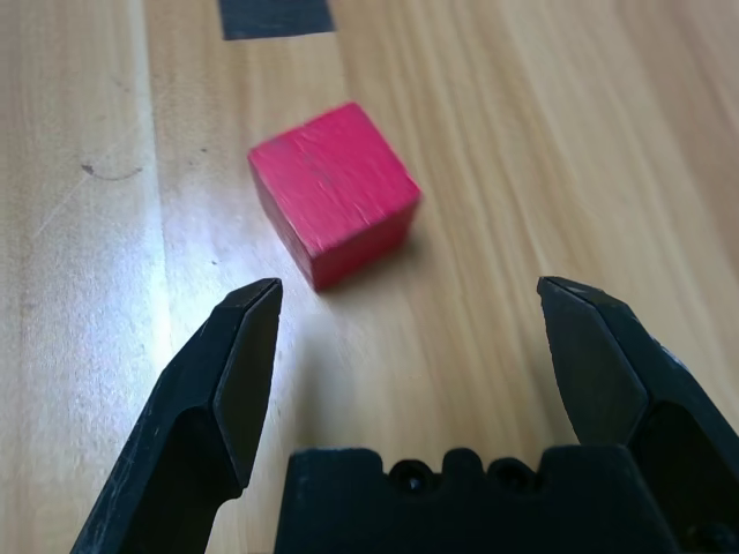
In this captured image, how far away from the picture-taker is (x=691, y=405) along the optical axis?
0.246ft

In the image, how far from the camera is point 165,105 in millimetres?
181

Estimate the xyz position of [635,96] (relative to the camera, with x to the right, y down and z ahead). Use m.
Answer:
(0.122, -0.081, 0.202)

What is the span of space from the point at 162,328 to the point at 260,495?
0.209ft

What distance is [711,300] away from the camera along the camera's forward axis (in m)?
0.174

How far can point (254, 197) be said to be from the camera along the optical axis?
0.172 meters

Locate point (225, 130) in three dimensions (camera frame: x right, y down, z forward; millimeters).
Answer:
(-55, -58, 180)

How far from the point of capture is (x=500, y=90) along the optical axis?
197 mm

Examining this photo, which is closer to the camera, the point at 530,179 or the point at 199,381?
the point at 199,381

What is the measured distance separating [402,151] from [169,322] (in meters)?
0.109

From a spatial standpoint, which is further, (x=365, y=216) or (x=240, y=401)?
(x=365, y=216)

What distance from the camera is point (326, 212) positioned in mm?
131

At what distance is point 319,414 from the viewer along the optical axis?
14.9cm

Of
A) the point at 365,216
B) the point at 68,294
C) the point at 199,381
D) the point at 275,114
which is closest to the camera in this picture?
the point at 199,381

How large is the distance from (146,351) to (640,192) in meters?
0.200

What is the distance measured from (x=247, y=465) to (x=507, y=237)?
0.126 m

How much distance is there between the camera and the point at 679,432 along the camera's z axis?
0.247 ft

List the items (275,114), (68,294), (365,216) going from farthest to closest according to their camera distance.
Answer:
1. (275,114)
2. (68,294)
3. (365,216)

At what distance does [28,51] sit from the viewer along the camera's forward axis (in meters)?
0.183

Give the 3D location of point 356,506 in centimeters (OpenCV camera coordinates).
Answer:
(-0.1, 2.9, 5.7)

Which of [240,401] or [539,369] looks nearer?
[240,401]

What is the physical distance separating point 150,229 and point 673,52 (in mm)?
245

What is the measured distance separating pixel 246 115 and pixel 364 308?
92 mm
